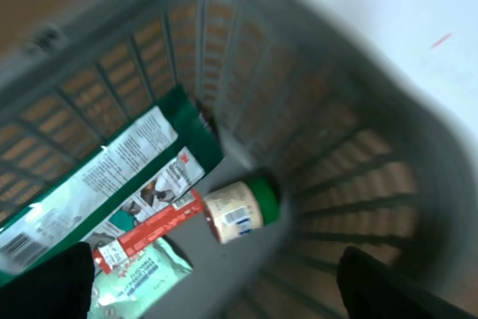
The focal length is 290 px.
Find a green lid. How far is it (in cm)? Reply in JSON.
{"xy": [257, 182], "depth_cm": 37.5}
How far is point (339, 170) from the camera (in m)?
0.29
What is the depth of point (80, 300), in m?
0.09
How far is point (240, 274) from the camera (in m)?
0.39
